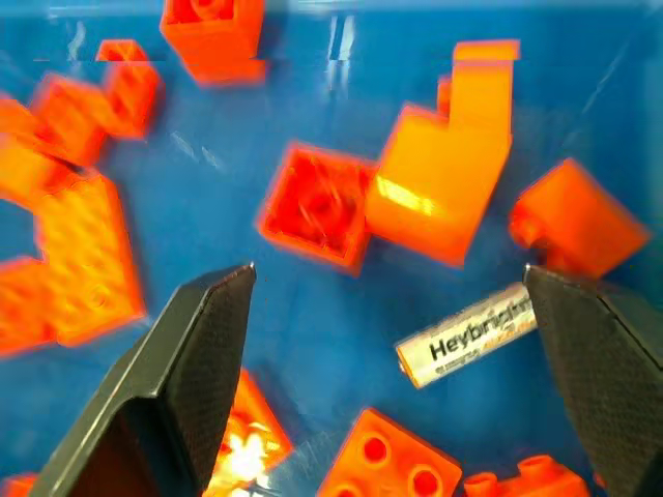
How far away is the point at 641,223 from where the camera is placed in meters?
0.12

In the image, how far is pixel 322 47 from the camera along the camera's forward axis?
0.557 ft

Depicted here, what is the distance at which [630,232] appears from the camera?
0.11 meters

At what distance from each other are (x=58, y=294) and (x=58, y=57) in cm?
12.6

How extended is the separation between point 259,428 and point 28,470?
9.2 centimetres

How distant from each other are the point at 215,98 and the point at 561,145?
13.6 cm

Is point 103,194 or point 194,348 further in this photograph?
point 103,194

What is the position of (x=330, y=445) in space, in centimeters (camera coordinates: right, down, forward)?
(0.1, 6.1, 12.5)

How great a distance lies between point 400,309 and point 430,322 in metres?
0.01

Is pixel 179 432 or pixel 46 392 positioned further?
pixel 46 392

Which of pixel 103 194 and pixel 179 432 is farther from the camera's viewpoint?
pixel 103 194

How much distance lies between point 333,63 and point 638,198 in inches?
4.67

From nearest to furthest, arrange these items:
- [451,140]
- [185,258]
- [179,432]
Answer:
1. [179,432]
2. [451,140]
3. [185,258]

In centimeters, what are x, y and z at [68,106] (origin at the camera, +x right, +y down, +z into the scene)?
(-11.4, -6.3, 17.9)

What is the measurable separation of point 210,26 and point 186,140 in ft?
0.15

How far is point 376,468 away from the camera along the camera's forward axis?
109 mm

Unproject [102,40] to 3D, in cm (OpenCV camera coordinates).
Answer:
(-11.0, -10.1, 19.8)

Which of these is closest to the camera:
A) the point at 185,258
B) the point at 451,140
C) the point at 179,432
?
the point at 179,432

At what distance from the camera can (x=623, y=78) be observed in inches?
5.30

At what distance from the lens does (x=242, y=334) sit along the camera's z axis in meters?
0.09

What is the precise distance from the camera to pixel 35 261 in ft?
0.53

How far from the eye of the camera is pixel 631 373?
64 millimetres

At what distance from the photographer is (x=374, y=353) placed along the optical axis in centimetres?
13.0
